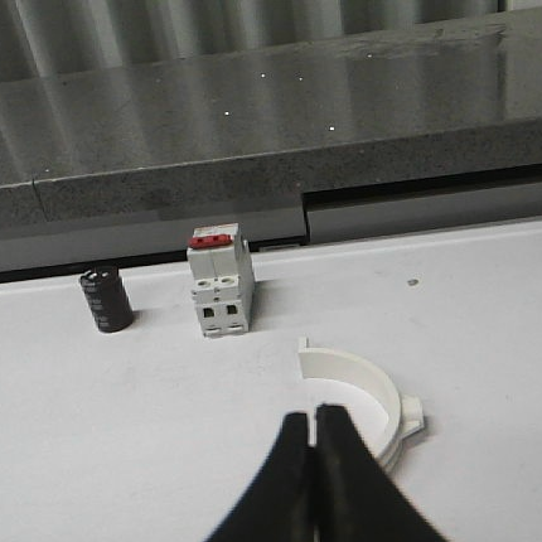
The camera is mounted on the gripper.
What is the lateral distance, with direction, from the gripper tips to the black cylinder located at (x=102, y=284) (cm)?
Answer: 16.4 centimetres to the left
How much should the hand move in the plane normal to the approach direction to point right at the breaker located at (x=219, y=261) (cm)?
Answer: 7.2 centimetres to the left and 7.1 centimetres down
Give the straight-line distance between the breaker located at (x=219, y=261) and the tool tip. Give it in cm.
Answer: approximately 35.0 centimetres
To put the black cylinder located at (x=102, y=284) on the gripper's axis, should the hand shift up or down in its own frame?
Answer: down
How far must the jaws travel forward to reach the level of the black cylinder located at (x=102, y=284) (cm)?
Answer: approximately 34.9 centimetres
